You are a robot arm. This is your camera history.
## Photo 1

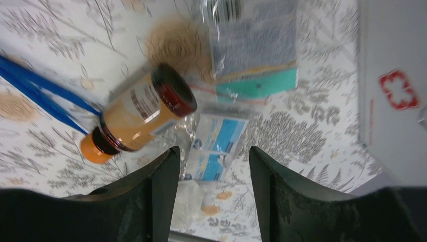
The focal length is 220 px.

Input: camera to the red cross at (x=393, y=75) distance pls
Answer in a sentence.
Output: It's 17.3 cm away.
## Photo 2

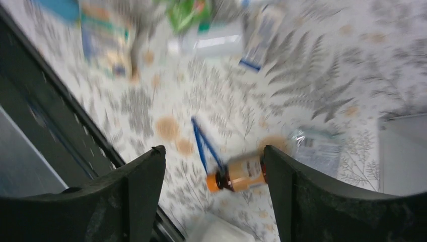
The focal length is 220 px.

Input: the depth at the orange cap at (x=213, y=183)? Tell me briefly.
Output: Approximately 33.2 cm.
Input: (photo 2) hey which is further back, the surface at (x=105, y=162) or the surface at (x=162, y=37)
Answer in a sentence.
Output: I'd go with the surface at (x=105, y=162).
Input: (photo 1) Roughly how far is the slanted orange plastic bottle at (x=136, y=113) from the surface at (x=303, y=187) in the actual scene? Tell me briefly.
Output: ~12.0 cm
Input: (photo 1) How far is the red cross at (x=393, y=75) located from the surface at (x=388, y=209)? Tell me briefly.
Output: Somewhere around 18.8 cm.
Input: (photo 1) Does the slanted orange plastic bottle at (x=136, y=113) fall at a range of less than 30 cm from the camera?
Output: Yep.
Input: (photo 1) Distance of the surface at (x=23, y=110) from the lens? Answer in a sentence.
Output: That's 18.1 cm.
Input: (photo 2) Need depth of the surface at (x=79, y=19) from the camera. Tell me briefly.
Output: Roughly 32.7 cm.
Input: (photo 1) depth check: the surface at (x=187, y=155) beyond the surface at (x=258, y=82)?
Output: Yep.
